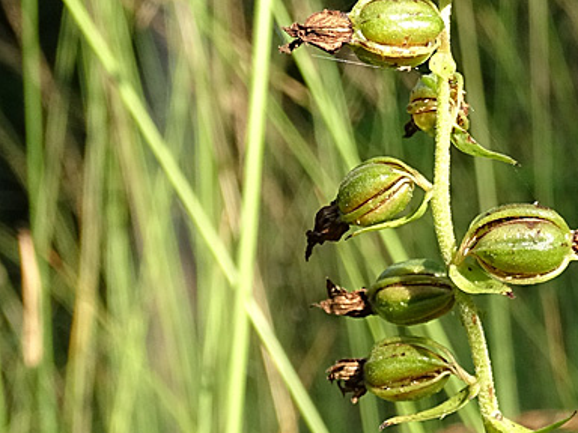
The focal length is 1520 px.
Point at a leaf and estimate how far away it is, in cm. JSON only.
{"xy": [437, 409], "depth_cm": 16.5}
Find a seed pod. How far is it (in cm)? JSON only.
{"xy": [526, 244], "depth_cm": 17.0}
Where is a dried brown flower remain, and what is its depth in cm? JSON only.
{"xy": [321, 32], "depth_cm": 17.9}
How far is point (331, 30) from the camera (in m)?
0.178
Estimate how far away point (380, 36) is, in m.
0.174
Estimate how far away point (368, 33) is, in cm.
17.6
